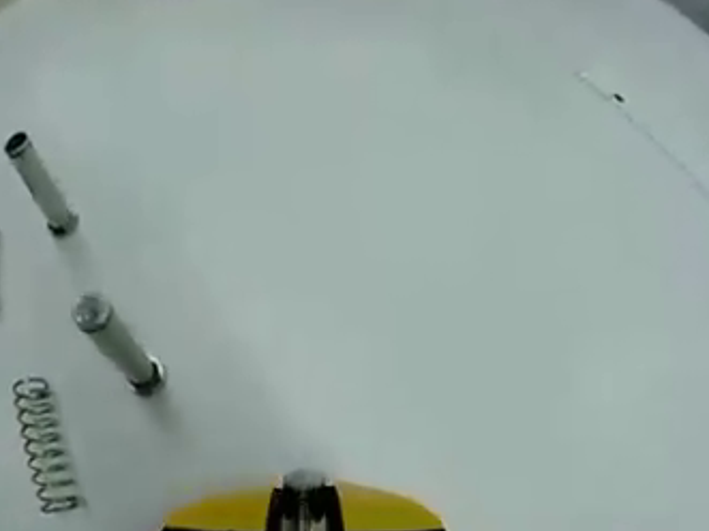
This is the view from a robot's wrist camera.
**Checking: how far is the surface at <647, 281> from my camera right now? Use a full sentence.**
From the viewpoint of this photo, the surface at <647, 281> is 0.223 m away.

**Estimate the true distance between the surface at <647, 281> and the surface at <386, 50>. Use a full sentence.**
The straight-line distance between the surface at <647, 281> and the surface at <386, 50> is 0.234 m.

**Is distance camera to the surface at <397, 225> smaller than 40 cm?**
Yep

